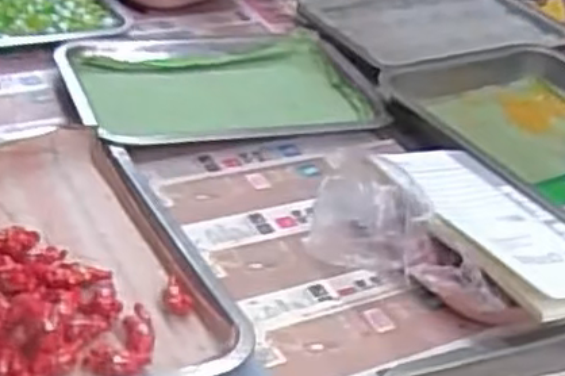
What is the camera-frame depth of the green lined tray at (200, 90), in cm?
91.1
